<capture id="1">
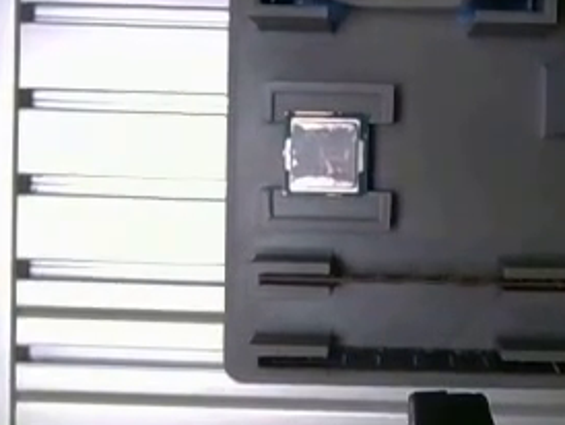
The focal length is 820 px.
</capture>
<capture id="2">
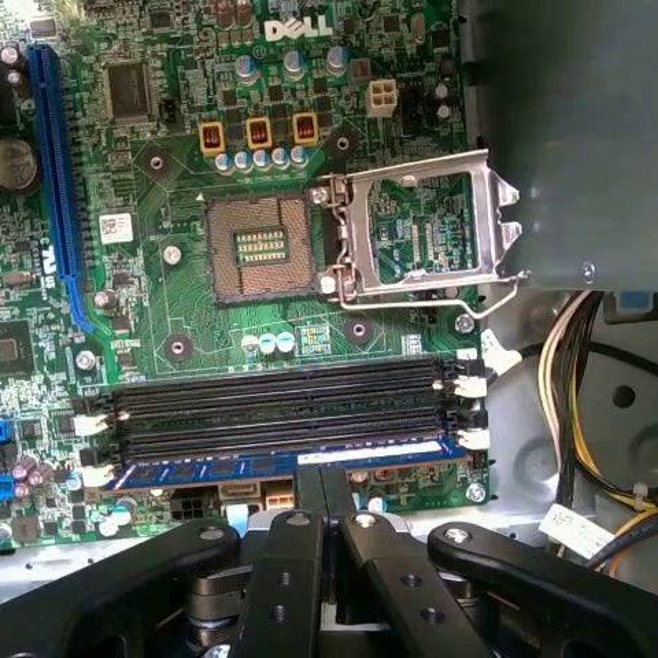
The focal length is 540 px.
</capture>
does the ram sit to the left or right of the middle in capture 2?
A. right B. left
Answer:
B
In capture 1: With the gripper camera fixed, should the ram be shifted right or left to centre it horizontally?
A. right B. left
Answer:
B
